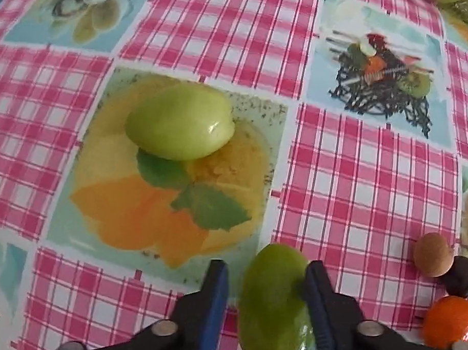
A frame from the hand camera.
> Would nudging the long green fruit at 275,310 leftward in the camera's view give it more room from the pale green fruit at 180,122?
No.
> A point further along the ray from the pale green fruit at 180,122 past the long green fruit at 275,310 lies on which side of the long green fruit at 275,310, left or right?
Right.
